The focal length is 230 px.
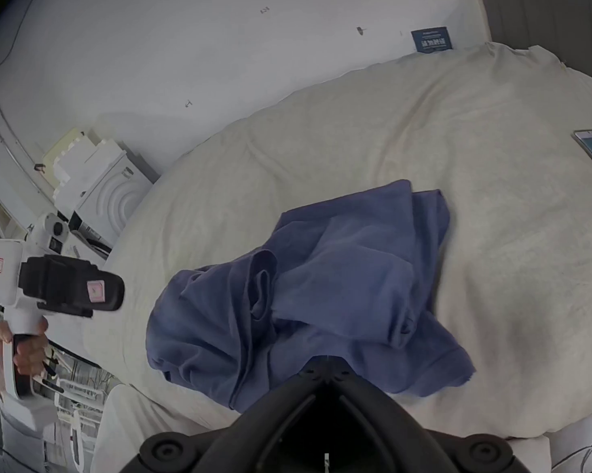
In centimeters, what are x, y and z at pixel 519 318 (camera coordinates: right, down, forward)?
(16.8, 5.9, 11.0)

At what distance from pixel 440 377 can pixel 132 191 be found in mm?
1753

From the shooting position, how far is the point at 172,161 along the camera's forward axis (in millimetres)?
1473

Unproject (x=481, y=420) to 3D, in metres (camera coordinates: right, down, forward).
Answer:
(0.124, 0.126, 0.085)

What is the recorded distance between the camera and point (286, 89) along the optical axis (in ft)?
3.334

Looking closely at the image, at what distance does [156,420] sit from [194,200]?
51.2 cm

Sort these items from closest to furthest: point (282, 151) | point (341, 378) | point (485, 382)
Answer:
point (341, 378) → point (485, 382) → point (282, 151)

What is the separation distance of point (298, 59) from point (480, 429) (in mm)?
1277

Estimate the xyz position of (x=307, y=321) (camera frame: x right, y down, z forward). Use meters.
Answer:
(0.007, 0.058, 0.149)

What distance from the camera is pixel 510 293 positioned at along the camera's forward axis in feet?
0.406

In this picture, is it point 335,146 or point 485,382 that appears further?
point 335,146

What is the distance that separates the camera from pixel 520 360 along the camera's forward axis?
9.2 centimetres

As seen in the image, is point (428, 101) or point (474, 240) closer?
point (474, 240)

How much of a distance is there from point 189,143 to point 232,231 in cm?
127.5

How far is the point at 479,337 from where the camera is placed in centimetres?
12.2

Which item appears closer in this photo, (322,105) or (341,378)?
(341,378)

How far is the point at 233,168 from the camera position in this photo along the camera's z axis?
1.877 feet

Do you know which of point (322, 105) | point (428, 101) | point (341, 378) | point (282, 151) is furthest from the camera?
point (322, 105)

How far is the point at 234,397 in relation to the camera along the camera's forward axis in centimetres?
15.9

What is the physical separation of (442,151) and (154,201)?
107.4 cm

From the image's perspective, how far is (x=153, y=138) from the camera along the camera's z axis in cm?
133.0

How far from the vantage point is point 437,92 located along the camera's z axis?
35.6 cm

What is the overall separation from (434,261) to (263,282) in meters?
0.144
